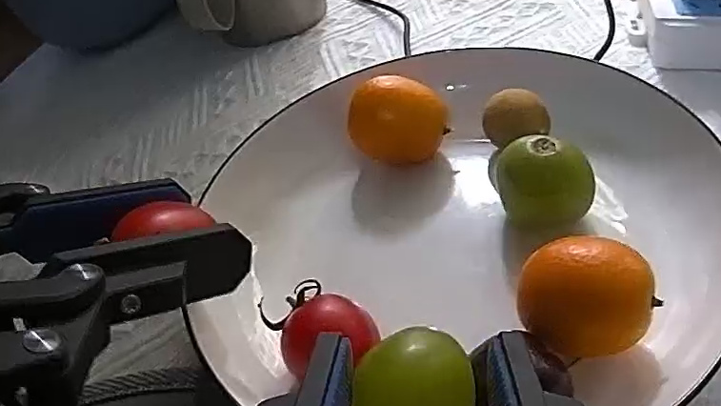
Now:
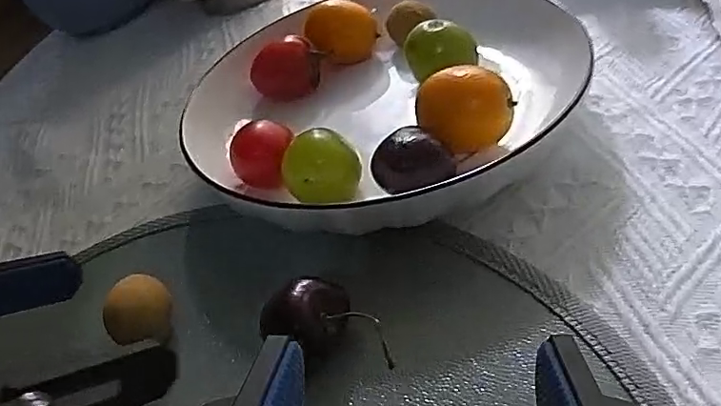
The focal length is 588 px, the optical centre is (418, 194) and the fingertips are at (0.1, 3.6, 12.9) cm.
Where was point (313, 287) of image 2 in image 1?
out of view
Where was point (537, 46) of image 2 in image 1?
[668, 177]
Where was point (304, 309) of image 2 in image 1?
out of view
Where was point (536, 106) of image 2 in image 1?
[674, 280]
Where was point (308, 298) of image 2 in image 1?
out of view
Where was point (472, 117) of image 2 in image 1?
[600, 330]
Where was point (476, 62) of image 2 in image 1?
[595, 208]
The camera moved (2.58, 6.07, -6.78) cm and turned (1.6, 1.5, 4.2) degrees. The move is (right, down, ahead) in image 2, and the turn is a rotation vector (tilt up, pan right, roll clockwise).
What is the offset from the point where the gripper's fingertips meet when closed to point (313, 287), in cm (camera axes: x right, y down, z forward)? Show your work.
Same point in image 1: out of view, so can't triangulate
Depth by eye ≈ 17.0 cm
Right of the camera = (x − centre x) × depth / focal length = (313 − 418) × 17.0 / 588 = -3.0 cm
Down from the camera = (y − centre y) × depth / focal length = (287 − 194) × 17.0 / 588 = 2.7 cm
Offset = (right, down, depth) − fingertips = (-3.0, 2.7, 17.0) − (0.1, 3.6, 12.9) = (-3.1, -0.9, 4.1) cm
Between the fingers? no
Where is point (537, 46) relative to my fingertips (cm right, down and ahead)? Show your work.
Same point in image 1: (668, 177)
Lens distortion: large, but it mostly cancels out here
Corrected for the turn = (668, 177) rotated by (-1.6, -1.5, -4.2) degrees = (649, 176)
Disparity in y = 176 − 46 = 130 px
Pixels from centre = 176 − 194 = -18 px
Depth = (focal length × move down − pixels from centre × move ahead) / disparity = (588 × 6.07 − (-18) × (-6.78)) / 130 = (3569.16 − 122.04) / 130 = 3447.12 / 130 = 26.5 cm
Right of the camera ≈ 5.6 cm
Down from the camera ≈ -6.9 cm
Offset = (right, down, depth) − fingertips = (5.6, -6.9, 26.5) − (0.1, 3.6, 12.9) = (5.5, -10.5, 13.6) cm
Between the fingers? no
